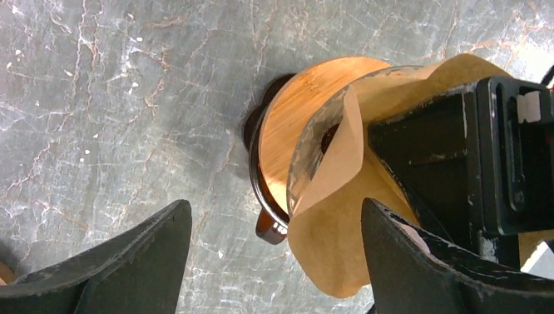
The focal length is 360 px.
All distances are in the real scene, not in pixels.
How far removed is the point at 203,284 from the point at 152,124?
0.14m

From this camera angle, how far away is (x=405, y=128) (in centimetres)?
16.3

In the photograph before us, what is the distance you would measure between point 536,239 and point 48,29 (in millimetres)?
292

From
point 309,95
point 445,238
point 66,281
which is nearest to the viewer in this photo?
point 66,281

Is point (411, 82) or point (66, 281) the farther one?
point (411, 82)

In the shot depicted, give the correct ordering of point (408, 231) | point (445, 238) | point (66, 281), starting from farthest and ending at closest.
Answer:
point (445, 238)
point (408, 231)
point (66, 281)

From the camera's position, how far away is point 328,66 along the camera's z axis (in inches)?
7.30

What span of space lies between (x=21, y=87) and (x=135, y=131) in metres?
0.08

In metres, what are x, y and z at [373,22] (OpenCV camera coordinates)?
(0.075, -0.105, 0.280)

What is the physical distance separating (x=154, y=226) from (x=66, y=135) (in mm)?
189

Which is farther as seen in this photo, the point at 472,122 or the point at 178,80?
the point at 178,80

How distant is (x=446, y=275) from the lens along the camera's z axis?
0.240ft

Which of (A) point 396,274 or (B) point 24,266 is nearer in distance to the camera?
(A) point 396,274

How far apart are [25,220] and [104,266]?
23.9cm

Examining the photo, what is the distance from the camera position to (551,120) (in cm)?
10.6

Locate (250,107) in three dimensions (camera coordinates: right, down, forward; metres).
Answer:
(-0.020, -0.038, 0.278)

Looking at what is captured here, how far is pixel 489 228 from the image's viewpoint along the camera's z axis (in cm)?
11.1

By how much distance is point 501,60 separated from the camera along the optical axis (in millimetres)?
310

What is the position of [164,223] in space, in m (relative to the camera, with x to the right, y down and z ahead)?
(-0.036, 0.021, 0.113)

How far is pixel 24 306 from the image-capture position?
52 mm

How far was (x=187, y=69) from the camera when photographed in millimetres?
262

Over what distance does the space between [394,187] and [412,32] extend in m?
0.18

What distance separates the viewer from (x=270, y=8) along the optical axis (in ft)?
0.86
